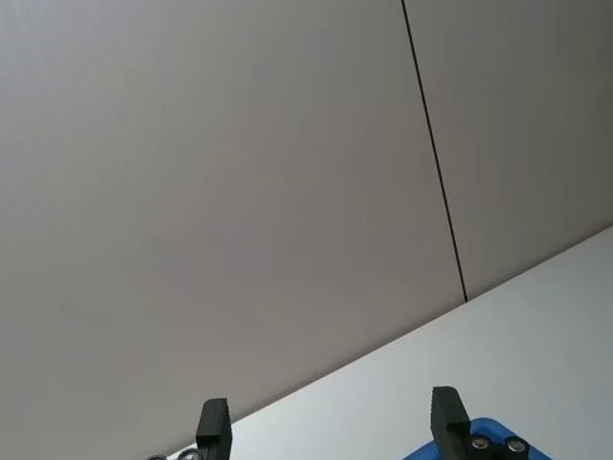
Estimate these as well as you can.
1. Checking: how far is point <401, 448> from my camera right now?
That's 0.464 m.
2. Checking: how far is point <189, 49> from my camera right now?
That's 0.488 m.
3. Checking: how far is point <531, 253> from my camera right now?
That's 0.714 m.
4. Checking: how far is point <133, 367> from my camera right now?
That's 0.502 m.
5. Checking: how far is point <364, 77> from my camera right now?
That's 0.567 m.
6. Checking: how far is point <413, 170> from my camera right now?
That's 0.610 m.
